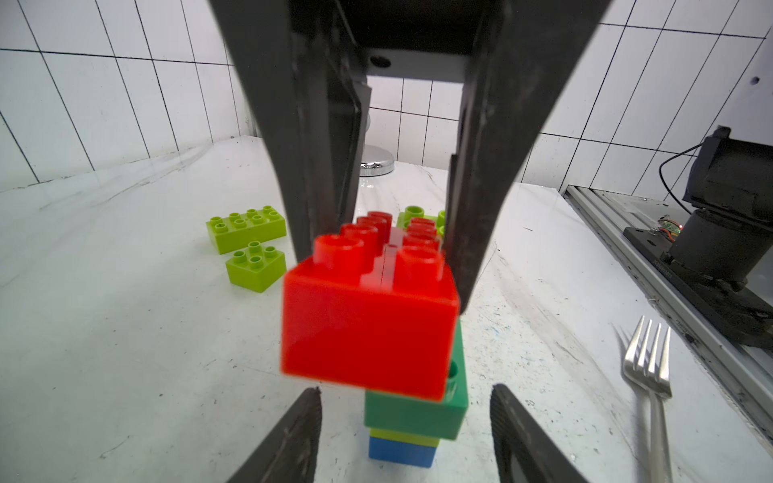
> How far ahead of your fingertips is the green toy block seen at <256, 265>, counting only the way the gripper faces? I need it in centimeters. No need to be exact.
around 12 centimeters
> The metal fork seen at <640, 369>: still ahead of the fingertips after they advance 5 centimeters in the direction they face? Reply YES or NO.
YES
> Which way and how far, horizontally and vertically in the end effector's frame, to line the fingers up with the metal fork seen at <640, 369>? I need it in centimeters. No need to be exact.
16 centimeters right, 7 centimeters down
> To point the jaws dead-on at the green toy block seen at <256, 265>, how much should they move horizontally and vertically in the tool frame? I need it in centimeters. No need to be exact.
11 centimeters left, 2 centimeters down
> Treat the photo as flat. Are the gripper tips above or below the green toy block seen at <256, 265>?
below
